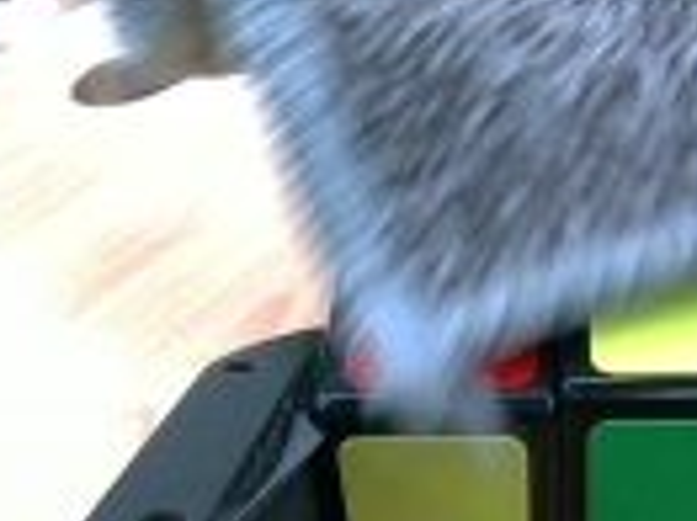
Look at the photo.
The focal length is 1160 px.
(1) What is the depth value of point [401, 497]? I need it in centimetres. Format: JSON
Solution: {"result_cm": 9.1}
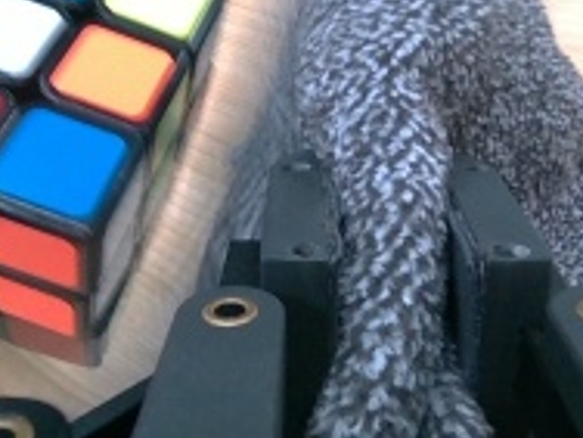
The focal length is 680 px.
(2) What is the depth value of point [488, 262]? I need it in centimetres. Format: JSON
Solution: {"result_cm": 7.4}
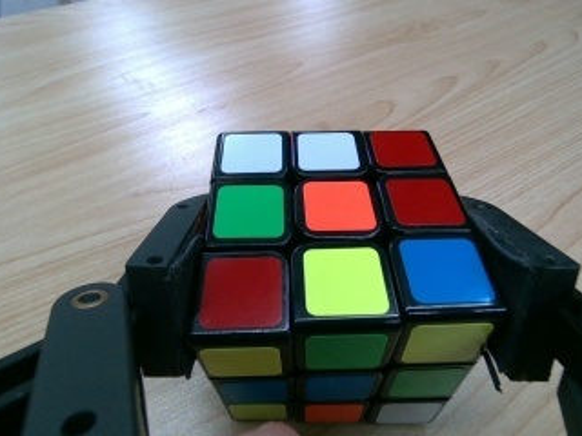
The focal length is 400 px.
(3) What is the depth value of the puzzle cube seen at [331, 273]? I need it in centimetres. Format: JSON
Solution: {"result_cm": 7.0}
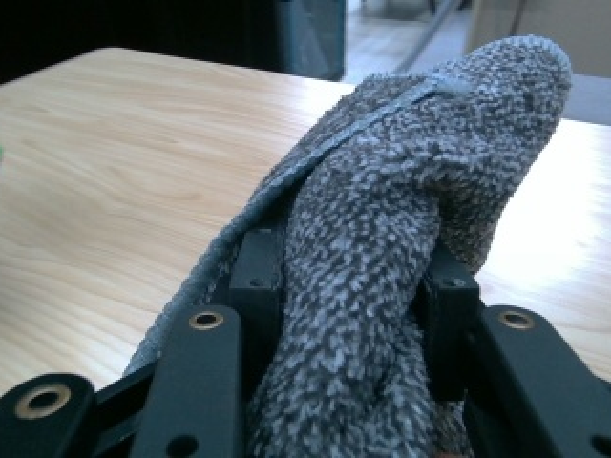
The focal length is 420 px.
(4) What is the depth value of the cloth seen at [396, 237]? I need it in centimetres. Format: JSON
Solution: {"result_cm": 7.4}
